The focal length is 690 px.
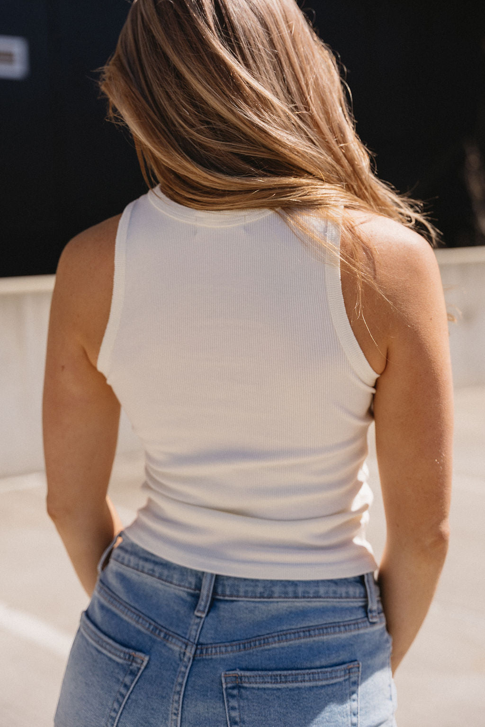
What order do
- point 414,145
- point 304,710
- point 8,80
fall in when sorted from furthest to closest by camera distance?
1. point 414,145
2. point 8,80
3. point 304,710

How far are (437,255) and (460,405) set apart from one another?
3.94ft

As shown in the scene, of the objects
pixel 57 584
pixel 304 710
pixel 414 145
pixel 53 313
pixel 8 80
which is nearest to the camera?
pixel 304 710

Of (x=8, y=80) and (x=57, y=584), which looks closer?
(x=57, y=584)

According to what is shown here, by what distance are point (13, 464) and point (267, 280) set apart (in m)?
3.66

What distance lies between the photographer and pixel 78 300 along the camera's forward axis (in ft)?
3.26

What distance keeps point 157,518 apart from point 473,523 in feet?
9.67

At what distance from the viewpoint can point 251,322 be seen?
35.3 inches

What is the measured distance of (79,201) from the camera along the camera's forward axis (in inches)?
156

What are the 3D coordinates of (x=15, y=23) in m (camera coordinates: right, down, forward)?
(-1.21, -1.82, 3.68)

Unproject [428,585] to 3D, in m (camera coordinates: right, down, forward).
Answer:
(0.29, 0.35, 1.09)

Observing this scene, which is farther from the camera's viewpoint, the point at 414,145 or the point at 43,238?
the point at 414,145

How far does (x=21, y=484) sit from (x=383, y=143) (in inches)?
133

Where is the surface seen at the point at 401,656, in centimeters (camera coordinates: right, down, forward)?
(26, 48, 114)

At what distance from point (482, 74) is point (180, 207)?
17.4 feet

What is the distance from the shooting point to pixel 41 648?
2582 mm

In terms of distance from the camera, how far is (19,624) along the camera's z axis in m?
2.75

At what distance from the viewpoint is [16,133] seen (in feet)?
12.2

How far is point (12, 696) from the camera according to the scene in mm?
2295

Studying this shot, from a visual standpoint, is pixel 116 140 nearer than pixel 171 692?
No

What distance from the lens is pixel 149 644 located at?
2.93 feet

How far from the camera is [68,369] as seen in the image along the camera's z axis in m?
1.07

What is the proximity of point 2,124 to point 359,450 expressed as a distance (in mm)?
3375
